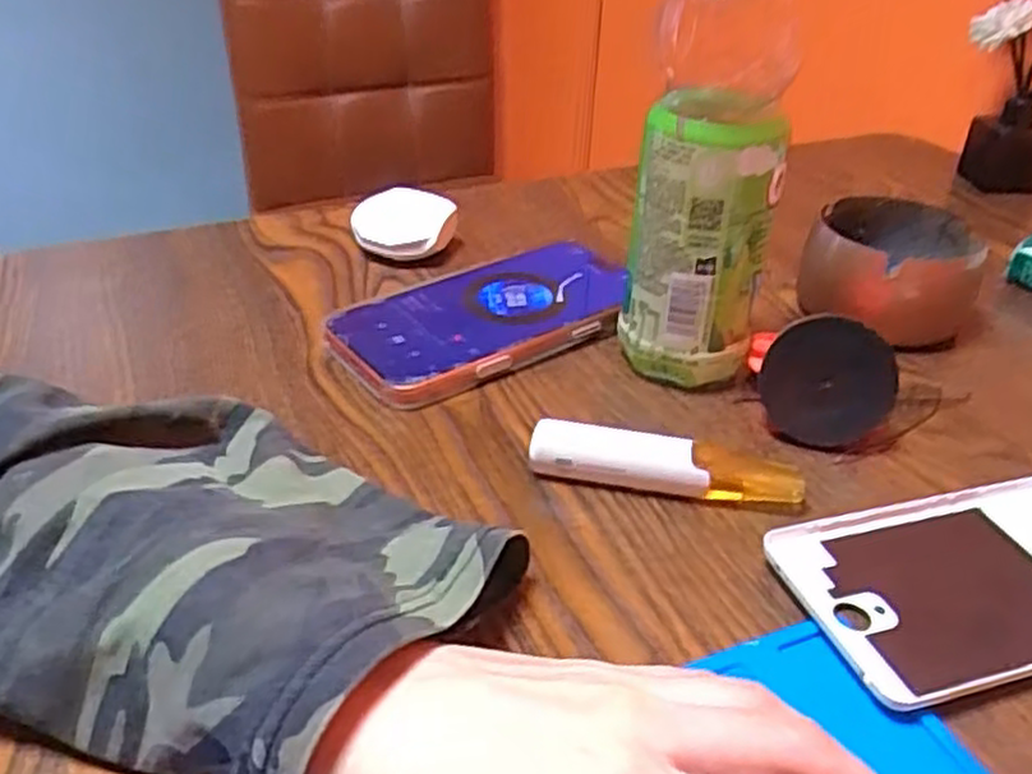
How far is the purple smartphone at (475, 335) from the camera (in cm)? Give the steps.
Opposite edges: (343, 364), (624, 273)
Real size parallel to the image plane ≈ 15.1 cm
Size in pixels = √((624 − 343)² + (364 − 273)²) = 295 px
Focal length ≈ 870 px
Depth = focal length × real size ÷ size in pixels = 870 × 15.1 ÷ 295 = 44.5 cm
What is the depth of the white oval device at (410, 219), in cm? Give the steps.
Opposite edges: (349, 224), (457, 224)
Real size parallel to the image plane ≈ 6.3 cm
Size in pixels = 457 − 349 = 108 px
Depth = focal length × real size ÷ size in pixels = 870 × 6.3 ÷ 108 = 50.8 cm
